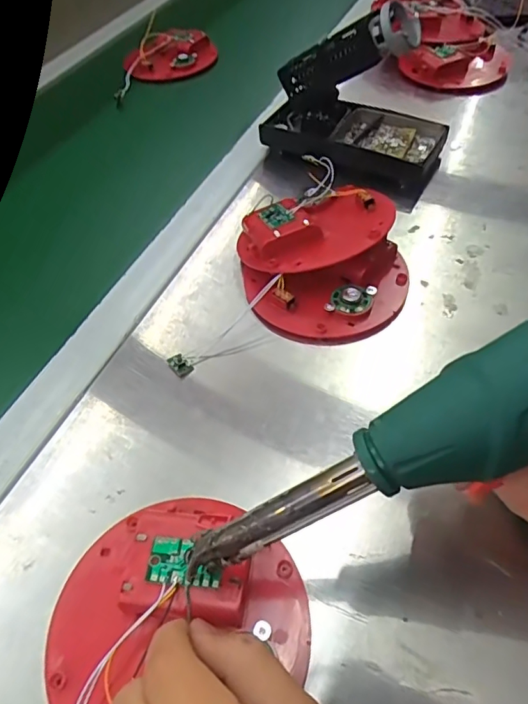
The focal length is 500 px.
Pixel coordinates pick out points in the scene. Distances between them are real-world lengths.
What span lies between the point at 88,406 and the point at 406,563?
0.220 metres

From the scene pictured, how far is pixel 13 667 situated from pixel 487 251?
0.405 meters

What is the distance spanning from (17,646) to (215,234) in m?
0.315

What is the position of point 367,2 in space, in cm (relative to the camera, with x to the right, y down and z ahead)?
(15.9, -54.0, 77.0)

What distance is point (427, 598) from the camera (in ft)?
0.979

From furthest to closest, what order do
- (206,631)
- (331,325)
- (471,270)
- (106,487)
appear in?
(471,270) → (331,325) → (106,487) → (206,631)

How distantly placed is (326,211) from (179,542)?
26.9cm

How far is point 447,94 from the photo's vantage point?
0.561m

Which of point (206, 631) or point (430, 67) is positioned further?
point (430, 67)

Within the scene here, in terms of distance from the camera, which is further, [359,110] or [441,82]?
[441,82]

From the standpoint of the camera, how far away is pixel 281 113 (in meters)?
0.512

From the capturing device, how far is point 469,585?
0.959ft

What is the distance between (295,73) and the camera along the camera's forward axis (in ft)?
1.526

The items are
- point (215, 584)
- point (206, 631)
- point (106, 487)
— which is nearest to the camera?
point (206, 631)

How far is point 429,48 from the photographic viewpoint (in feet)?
1.888

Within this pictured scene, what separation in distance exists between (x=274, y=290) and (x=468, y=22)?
1.629 feet

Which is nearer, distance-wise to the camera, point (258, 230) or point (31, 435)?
point (31, 435)

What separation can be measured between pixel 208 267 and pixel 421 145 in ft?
0.792

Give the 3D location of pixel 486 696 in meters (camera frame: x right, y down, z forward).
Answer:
(0.207, 0.320, 0.465)

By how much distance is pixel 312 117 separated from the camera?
1.584 ft

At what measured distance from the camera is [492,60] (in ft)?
1.926

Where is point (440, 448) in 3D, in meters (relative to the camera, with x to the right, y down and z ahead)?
(0.059, 0.033, 0.168)

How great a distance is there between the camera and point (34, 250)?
2.959 feet
